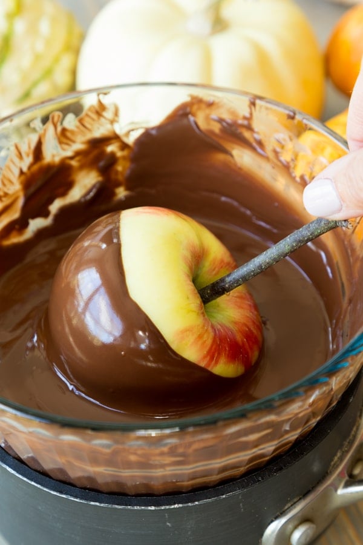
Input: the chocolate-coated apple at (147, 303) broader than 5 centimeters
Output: Yes
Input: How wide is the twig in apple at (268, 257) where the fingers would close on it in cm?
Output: Approx. 0.6 centimeters
